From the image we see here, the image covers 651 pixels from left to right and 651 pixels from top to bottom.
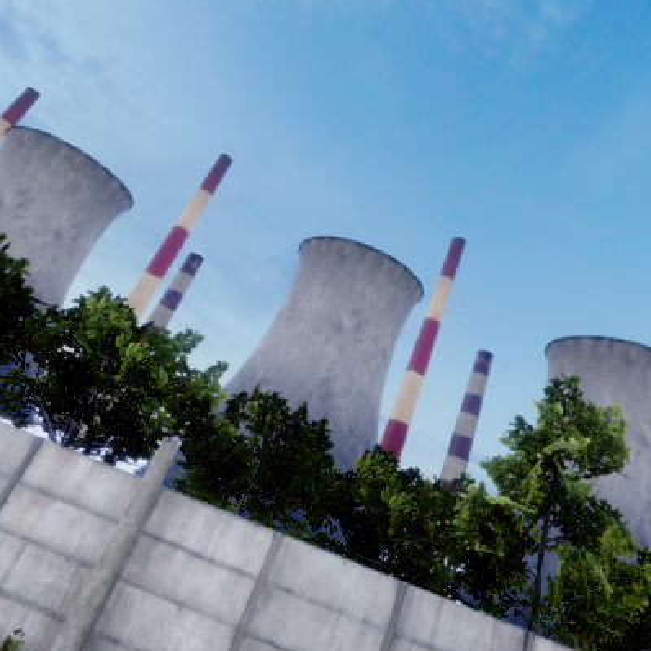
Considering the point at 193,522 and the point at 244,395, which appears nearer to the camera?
the point at 193,522

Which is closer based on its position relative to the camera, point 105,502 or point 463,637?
point 463,637

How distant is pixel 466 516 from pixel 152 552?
28.0 ft

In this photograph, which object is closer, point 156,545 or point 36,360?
point 156,545

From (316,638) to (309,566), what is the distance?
129 centimetres

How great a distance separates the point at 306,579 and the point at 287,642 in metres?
1.13

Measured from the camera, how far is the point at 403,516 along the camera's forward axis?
14556 millimetres

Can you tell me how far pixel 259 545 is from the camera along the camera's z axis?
1240 cm

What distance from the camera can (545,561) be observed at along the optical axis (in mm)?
72460

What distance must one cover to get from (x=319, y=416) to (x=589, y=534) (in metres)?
64.9

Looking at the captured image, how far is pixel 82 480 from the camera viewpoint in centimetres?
1302

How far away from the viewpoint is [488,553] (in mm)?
14989

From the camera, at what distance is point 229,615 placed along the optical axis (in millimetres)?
12019

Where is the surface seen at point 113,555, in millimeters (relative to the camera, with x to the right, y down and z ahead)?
(-3947, 4328, 11420)

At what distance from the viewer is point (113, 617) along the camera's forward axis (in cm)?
1214

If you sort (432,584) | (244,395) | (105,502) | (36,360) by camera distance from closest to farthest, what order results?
(105,502)
(432,584)
(244,395)
(36,360)

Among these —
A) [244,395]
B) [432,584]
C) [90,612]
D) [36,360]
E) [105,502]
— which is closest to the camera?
[90,612]

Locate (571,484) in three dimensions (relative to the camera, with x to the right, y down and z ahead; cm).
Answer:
(765, 486, 1601)

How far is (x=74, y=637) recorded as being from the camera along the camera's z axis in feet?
36.3

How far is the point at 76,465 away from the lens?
43.1 feet

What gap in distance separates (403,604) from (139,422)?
12577 millimetres

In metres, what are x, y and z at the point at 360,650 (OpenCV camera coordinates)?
(0.85, 6.55, 11.70)

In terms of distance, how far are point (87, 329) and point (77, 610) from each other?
9661 millimetres
